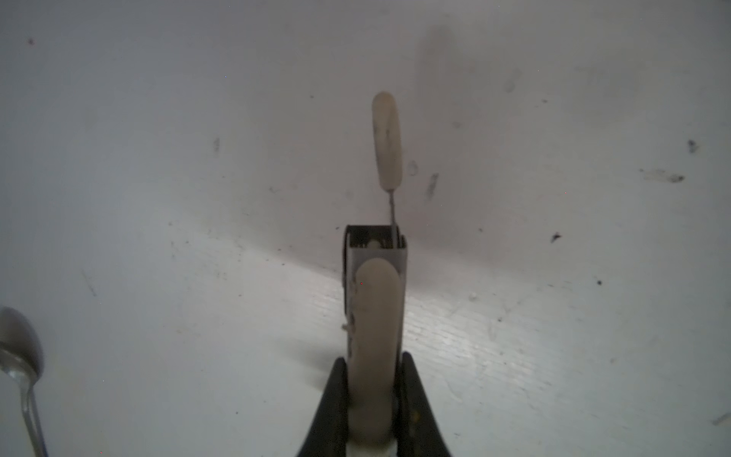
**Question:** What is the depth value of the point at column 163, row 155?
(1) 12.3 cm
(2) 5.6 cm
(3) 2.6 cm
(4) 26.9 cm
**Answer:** 1

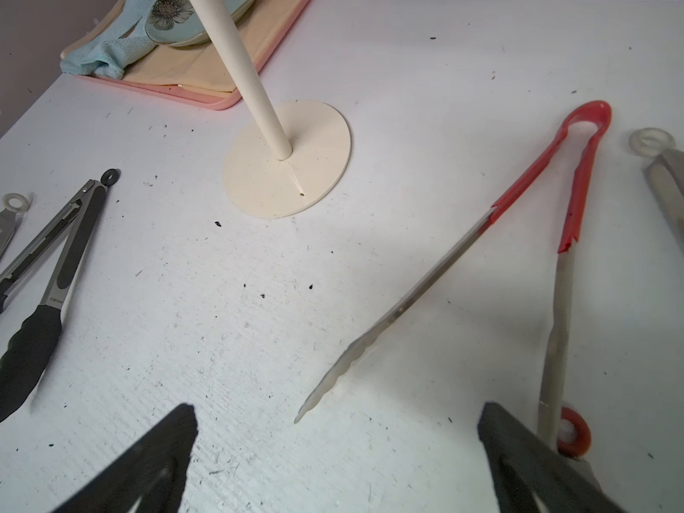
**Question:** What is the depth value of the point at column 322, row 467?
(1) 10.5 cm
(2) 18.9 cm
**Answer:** 2

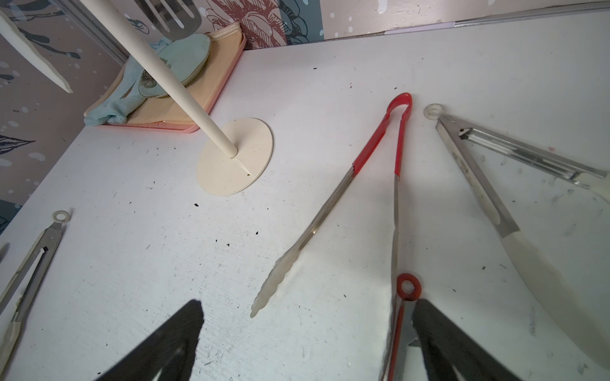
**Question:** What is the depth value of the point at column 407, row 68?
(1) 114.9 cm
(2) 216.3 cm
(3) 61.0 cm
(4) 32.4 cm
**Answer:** 4

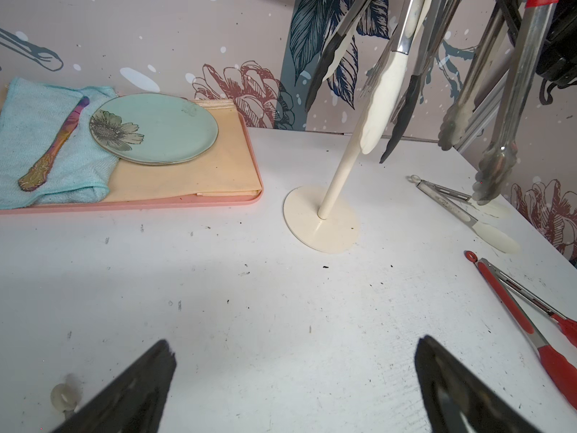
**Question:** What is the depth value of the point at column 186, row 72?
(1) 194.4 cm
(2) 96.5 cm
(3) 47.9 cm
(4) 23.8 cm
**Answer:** 3

